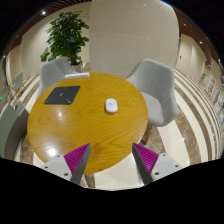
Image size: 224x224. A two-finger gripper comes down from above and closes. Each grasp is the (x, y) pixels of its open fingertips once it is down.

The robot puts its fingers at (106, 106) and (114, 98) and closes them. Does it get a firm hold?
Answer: No

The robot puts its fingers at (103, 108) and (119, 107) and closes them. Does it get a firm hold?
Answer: Yes

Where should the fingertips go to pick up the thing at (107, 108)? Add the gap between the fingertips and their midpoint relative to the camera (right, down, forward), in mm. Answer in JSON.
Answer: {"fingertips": [[104, 107], [118, 107]], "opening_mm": 80, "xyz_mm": [-4, -25, 473]}

